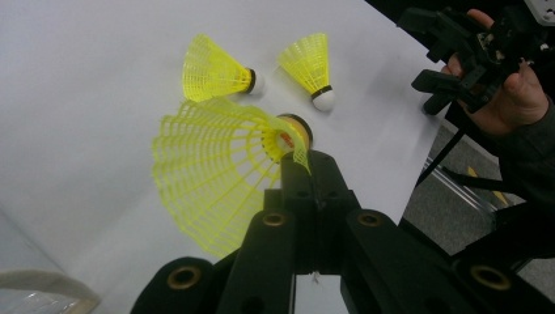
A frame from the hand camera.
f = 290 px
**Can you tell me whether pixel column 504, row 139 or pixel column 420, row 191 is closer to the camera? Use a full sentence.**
Between pixel column 504, row 139 and pixel column 420, row 191, the lens is nearest to pixel column 504, row 139.

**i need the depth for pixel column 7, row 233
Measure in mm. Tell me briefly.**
Pixel column 7, row 233 sits 188 millimeters from the camera.

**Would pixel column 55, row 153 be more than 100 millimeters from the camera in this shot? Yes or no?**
Yes.

